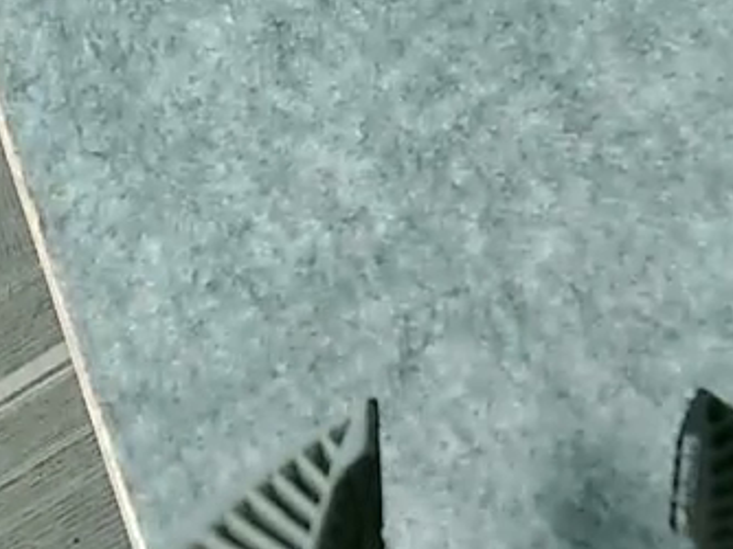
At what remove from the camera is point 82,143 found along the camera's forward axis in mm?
201

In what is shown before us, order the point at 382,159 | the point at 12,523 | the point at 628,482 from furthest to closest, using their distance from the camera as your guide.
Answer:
1. the point at 12,523
2. the point at 382,159
3. the point at 628,482

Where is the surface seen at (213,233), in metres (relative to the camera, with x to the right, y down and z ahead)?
(-0.027, -0.007, 0.183)

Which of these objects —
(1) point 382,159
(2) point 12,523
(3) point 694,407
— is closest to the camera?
(3) point 694,407

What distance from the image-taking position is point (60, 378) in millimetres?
1163

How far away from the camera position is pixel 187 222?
0.19 m

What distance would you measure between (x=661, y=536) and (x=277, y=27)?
0.11 m

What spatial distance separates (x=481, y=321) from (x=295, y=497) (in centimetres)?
5.8

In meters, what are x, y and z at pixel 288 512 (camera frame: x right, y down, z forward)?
(-0.008, 0.025, 0.106)

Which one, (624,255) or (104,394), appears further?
(104,394)

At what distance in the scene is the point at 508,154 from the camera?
0.16 metres

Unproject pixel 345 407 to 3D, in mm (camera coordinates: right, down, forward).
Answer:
(-3, 22, 164)

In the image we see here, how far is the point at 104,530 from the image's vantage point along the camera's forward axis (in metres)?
1.09

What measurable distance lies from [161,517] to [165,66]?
84mm

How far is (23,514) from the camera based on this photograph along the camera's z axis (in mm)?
1140

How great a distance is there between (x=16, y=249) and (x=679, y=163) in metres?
1.18

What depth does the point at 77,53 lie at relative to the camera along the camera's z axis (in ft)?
0.68

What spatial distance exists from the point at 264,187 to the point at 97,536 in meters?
0.99

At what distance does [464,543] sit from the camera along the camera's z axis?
15.0cm

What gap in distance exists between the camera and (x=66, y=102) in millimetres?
205

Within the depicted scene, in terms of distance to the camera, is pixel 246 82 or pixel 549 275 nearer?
pixel 549 275

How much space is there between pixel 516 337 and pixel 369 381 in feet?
0.09

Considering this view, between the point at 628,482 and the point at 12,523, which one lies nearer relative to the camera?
the point at 628,482
